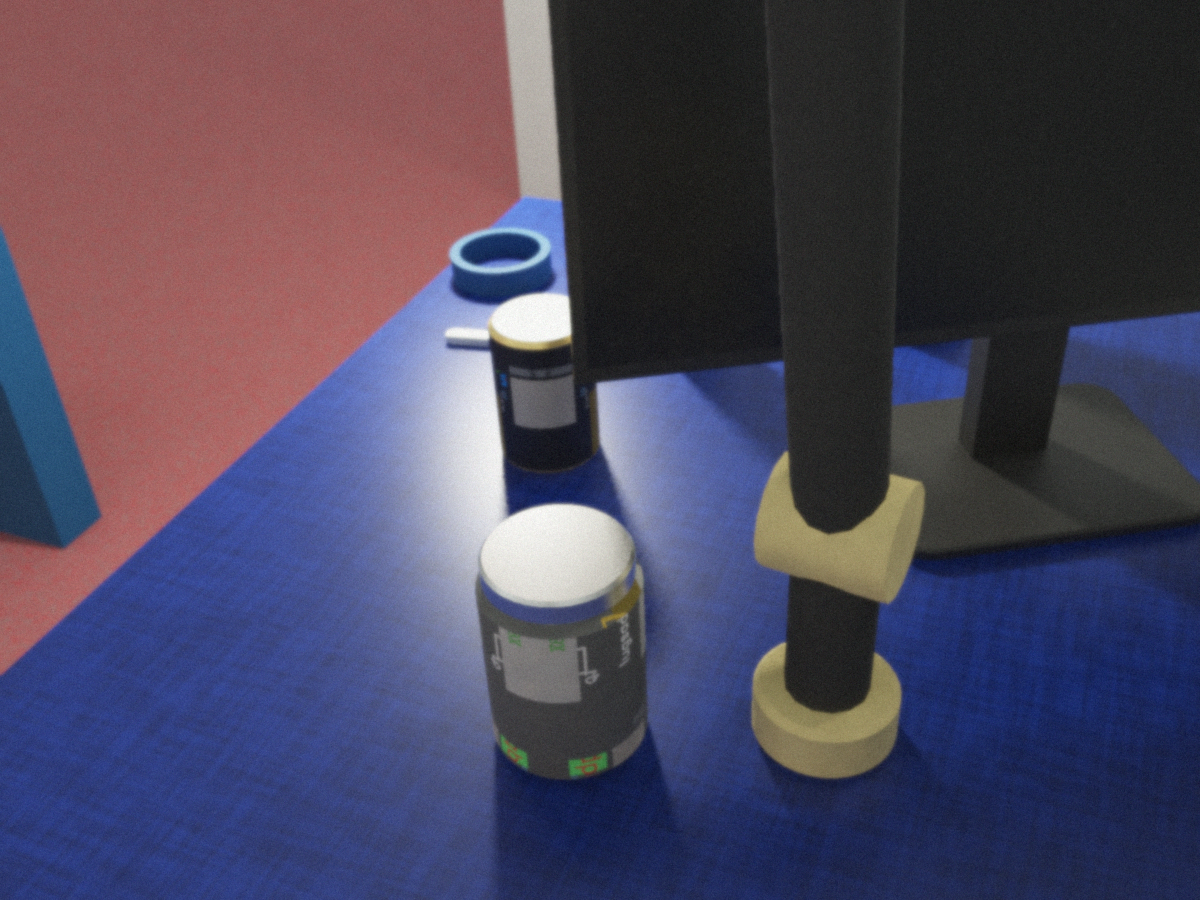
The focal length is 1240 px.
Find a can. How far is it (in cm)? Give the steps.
Pixel: (540, 387)
Edge pixels: (535, 295), (555, 472)
Size in the image = √((555 − 535)² + (472 − 295)²) = 178 px
Real size ≈ 12.6 cm
Distance from the camera = focal length × real size ÷ size in the image = 1240 × 12.6 ÷ 178 = 87.8 cm
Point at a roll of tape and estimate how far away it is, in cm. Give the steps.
Pixel: (498, 247)
Edge pixels: (451, 262), (551, 262)
Size in the image = 551 − 451 = 100 px
Real size ≈ 9.1 cm
Distance from the camera = focal length × real size ÷ size in the image = 1240 × 9.1 ÷ 100 = 112.8 cm
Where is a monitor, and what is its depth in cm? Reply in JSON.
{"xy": [988, 238], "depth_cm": 76.1}
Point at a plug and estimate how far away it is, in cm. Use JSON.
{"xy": [467, 337], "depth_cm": 104.8}
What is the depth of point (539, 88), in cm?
270.9
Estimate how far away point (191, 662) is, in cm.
75.3
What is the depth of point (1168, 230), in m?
0.777
